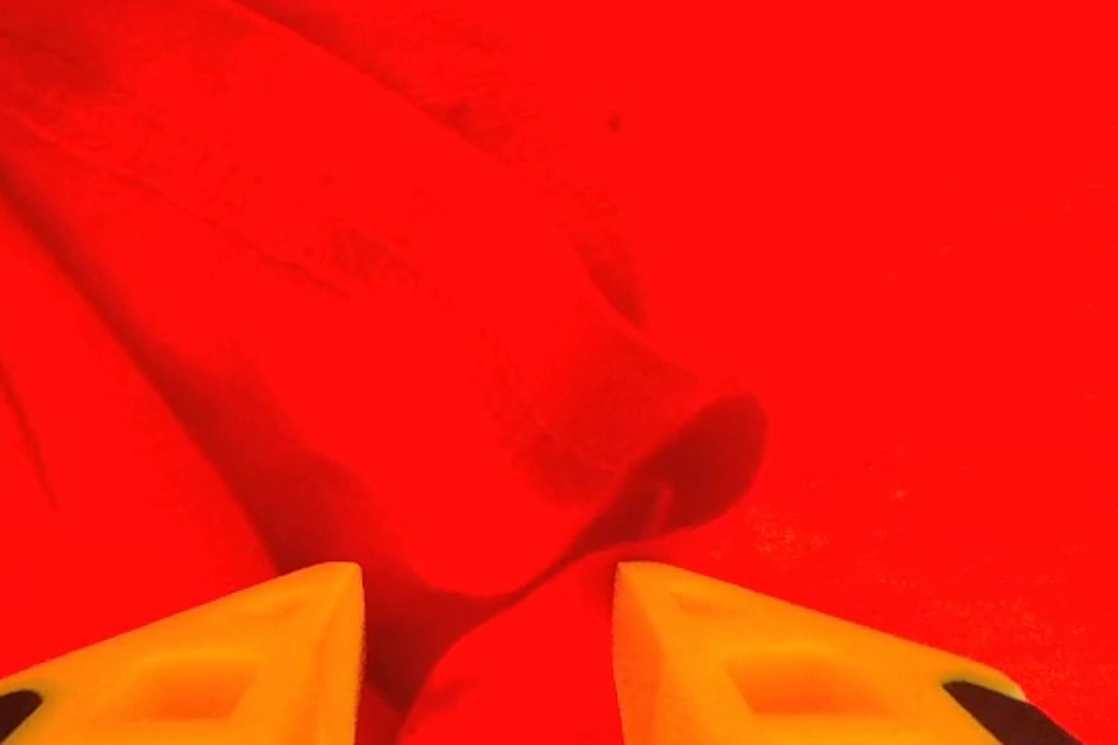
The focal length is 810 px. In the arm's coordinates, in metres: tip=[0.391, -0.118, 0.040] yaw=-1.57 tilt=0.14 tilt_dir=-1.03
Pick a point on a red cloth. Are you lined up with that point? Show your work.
Red cloth: at (285, 151)
Going straight down, the gripper lands at: (476, 535)
Error right in the picture: about -0.021 m
Error up in the picture: about 0.049 m
Picture right, in the arm's axes = (cos(yaw), sin(yaw)) = (cos(-1.57), sin(-1.57)) = (0.001, -1.000)
Picture up, in the arm's axes = (-sin(yaw), cos(yaw)) = (1.000, 0.001)
Move = error right * picture right + error up * picture up = -0.021 * (0.001, -1.000) + 0.049 * (1.000, 0.001) = (0.049, 0.021) m
Target = tip + move = (0.391, -0.118) + (0.049, 0.021) = (0.440, -0.097) m
Distance to move = sqrt(0.049^2 + 0.021^2) = 0.053 m
Lined up (within 0.02 m)? 0.053 >= 0.02, so no
